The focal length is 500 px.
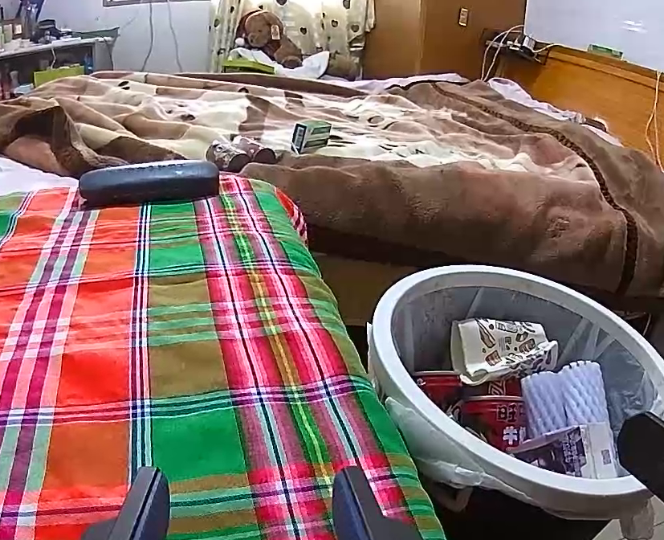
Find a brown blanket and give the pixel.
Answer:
(422, 165)

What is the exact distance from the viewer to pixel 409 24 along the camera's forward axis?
2118 mm

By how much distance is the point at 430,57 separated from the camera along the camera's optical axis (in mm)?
2069

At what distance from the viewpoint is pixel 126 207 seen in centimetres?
45.9

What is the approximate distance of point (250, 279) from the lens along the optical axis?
345 mm

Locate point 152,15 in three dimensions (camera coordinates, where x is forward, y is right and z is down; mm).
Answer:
(2398, -927, -1477)

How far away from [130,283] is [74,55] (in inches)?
92.77

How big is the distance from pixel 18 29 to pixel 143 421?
2789 mm

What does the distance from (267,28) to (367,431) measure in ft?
8.69

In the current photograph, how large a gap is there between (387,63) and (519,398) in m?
2.41

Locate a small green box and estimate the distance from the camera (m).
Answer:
(311, 136), 0.959 m

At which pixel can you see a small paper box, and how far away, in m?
(579,447), 0.252 m

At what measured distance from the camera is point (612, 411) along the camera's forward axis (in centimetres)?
35.7

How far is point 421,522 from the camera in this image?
0.19 m

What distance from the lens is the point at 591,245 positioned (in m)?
0.84

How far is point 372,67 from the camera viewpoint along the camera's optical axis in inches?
102.59

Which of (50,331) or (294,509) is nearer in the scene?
(294,509)

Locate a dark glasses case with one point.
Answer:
(149, 182)

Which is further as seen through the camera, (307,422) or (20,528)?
(307,422)

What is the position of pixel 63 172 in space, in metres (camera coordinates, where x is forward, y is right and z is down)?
(0.761, -0.456, -0.187)

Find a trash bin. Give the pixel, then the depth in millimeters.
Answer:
(462, 276), 402 millimeters

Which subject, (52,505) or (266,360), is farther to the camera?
(266,360)
